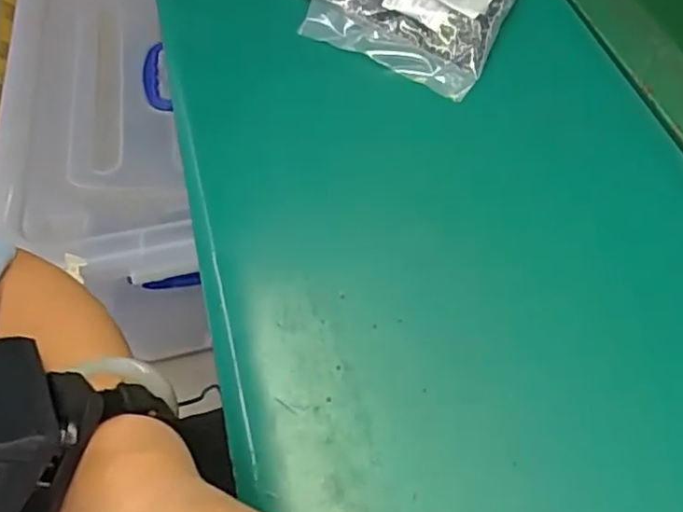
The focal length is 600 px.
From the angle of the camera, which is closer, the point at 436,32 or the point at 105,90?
the point at 436,32

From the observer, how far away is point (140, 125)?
0.832 m

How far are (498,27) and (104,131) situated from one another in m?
0.606

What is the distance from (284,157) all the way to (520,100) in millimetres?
218

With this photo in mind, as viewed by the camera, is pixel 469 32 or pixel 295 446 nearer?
pixel 295 446

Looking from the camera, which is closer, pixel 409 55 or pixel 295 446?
pixel 295 446

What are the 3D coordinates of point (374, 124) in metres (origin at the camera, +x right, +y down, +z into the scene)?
(0.026, -0.101, 0.444)

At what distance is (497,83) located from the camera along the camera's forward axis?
396mm

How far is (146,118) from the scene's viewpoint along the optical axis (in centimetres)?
83.6

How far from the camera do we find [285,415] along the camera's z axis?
0.937 feet

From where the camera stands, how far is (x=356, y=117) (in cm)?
44.8

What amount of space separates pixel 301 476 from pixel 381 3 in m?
0.303

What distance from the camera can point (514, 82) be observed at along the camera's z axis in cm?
39.8

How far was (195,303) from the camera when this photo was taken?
79.9 cm

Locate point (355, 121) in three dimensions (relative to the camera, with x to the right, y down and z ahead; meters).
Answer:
(0.011, -0.104, 0.452)

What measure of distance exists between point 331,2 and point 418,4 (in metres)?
0.062

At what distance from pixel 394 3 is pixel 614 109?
0.564ft

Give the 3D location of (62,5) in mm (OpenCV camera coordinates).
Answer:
(-409, -376, 902)

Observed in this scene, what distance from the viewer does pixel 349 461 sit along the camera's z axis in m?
0.273

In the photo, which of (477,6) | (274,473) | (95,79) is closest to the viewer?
(274,473)

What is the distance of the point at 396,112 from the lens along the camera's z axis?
42.4 centimetres

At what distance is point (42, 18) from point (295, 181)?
61.5 cm

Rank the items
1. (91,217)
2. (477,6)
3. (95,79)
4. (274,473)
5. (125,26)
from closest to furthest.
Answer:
(274,473) → (477,6) → (91,217) → (95,79) → (125,26)
